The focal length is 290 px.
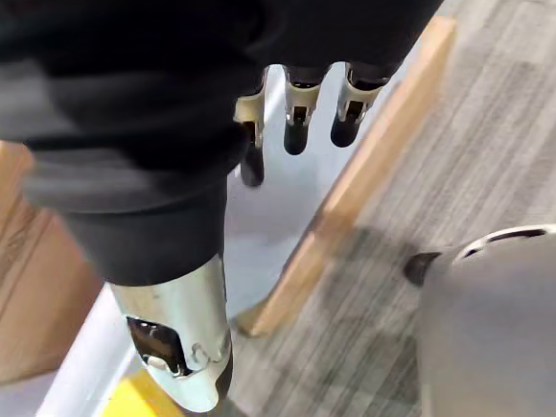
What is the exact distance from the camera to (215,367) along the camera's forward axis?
80mm

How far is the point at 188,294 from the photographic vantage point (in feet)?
0.218

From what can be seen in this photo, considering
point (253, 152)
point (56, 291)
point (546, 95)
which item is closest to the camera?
point (253, 152)

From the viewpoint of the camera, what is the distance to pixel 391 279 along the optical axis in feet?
1.801

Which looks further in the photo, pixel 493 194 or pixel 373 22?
pixel 493 194

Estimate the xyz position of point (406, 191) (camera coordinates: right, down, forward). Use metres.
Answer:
(0.242, -0.033, 0.564)

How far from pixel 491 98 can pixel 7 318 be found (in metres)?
0.710

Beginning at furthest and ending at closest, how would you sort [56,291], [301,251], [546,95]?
[546,95], [301,251], [56,291]

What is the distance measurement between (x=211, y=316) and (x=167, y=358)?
1.4cm

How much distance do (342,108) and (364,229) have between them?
1.516 feet

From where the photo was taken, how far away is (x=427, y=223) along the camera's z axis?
0.544 meters

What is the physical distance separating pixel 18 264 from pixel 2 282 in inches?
0.58

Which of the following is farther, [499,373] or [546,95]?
[546,95]

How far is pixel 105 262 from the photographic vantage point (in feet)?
0.194

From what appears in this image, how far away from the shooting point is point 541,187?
49.4 centimetres

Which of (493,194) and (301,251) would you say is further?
(493,194)

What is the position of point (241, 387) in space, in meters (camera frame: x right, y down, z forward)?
(-0.081, 0.390, 0.622)

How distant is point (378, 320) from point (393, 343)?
4.4 centimetres

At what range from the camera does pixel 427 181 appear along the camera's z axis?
0.555m

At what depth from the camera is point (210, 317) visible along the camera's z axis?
74 mm

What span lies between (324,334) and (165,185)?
1.948ft

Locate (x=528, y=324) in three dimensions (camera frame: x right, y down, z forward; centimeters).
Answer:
(12.8, 5.9, 15.3)

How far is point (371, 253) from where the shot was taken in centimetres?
56.8
